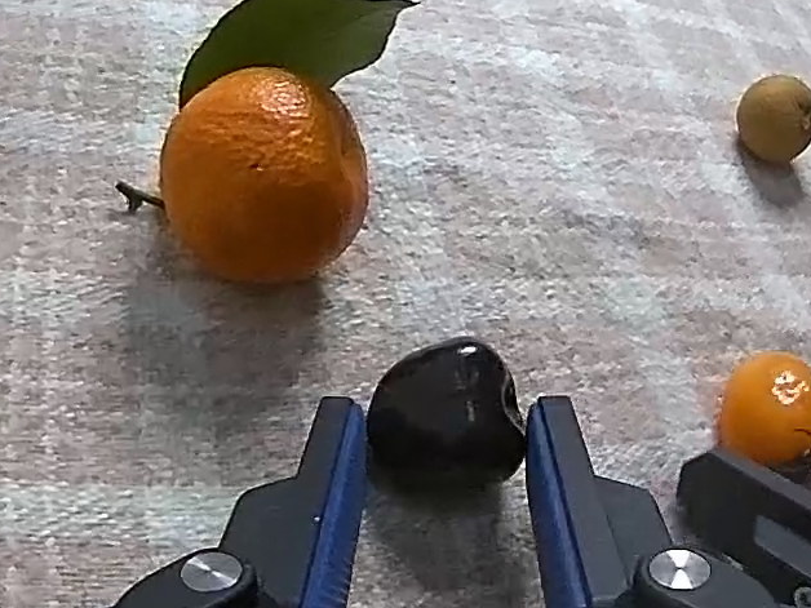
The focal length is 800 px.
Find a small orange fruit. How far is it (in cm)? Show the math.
Pixel: (266, 177)
Edge pixels: (264, 67), (264, 283)
Apparent span = 283 - 67 = 216 px
Actual span ≈ 3.6 cm
Depth = focal length × actual span / apparent span = 800 × 3.6 / 216 = 13.3 cm
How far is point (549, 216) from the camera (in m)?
0.177
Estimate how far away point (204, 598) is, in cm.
7.4
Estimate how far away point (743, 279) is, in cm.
19.0
